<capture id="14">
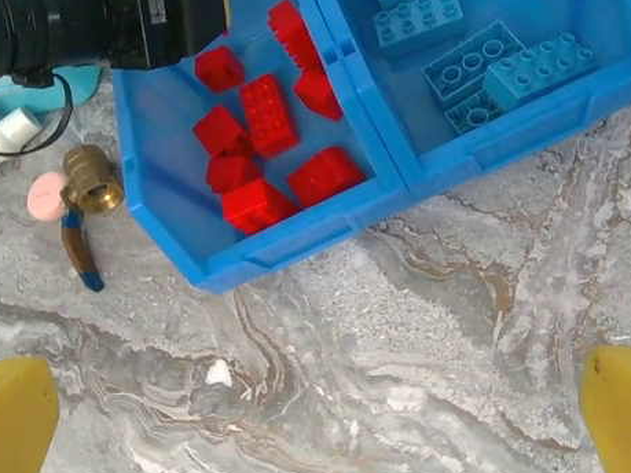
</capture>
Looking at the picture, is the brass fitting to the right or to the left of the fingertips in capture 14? left
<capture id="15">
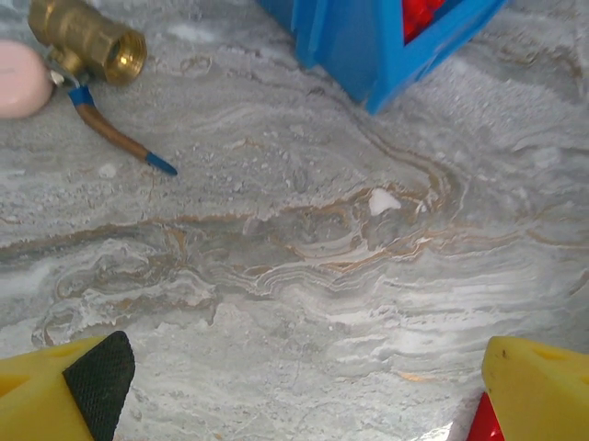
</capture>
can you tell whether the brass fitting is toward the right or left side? left
